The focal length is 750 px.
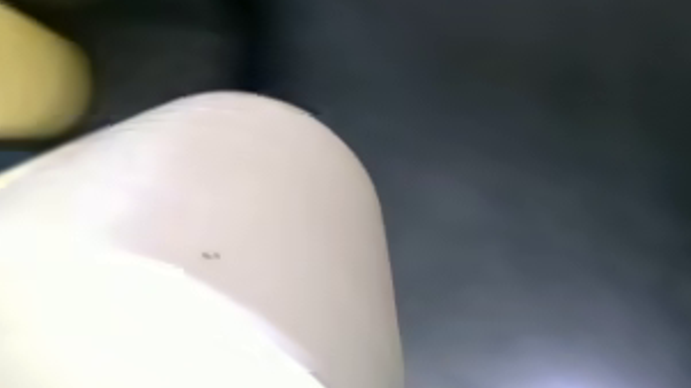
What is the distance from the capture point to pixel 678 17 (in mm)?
289

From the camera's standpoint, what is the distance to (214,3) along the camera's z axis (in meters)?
0.35

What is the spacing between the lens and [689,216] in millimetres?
290

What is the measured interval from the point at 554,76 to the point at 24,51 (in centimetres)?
22.1

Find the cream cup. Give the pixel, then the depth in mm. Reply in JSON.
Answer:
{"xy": [63, 368], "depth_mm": 128}

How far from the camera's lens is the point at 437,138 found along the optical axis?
0.32 m

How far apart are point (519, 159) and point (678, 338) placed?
0.317ft

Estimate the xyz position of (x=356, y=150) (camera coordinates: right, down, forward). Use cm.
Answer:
(0.6, -2.0, 33.6)

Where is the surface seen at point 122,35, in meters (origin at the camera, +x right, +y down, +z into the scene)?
(-0.104, -0.075, 0.359)

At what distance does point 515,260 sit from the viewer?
31.6cm

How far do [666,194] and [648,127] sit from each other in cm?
2.8

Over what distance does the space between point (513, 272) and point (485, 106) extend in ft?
0.23

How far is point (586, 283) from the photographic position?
12.06 inches

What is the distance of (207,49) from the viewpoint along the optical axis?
351 millimetres

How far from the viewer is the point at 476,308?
32.2 centimetres
